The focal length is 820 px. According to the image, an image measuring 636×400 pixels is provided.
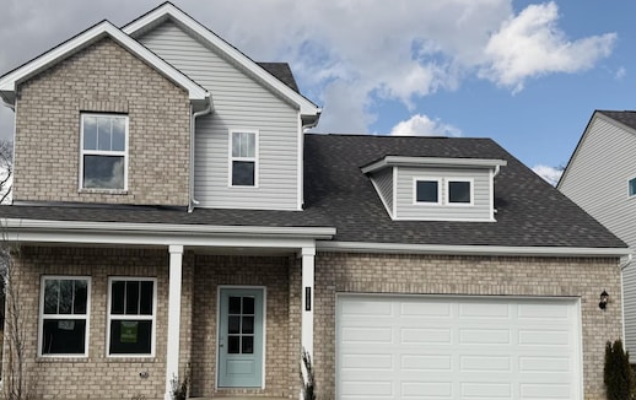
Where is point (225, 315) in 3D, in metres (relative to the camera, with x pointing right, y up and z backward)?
(-1.89, -2.36, -16.57)

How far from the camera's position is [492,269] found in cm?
1683

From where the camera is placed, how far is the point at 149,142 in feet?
52.1

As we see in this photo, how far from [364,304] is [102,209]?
5522 mm

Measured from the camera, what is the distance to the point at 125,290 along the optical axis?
15857 mm

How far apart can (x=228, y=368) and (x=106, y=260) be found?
328 cm

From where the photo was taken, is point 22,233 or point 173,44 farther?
point 173,44

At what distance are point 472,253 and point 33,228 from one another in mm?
8518

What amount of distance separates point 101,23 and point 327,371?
8133 mm

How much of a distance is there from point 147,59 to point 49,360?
6.06 meters

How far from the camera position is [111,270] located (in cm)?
1577

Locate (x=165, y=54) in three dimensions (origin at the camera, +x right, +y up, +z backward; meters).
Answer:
(-3.25, 3.10, -17.31)

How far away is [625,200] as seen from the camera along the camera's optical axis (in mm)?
24670

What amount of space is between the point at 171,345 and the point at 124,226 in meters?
2.26

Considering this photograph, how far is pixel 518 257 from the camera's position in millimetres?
16900

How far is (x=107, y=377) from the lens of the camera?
50.6ft

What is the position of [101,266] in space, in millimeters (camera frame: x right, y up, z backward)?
(-4203, -1298, -15753)

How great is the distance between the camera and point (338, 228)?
54.4 ft

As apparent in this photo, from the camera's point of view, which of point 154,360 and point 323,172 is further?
point 323,172

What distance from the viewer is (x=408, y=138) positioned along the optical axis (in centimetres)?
2166
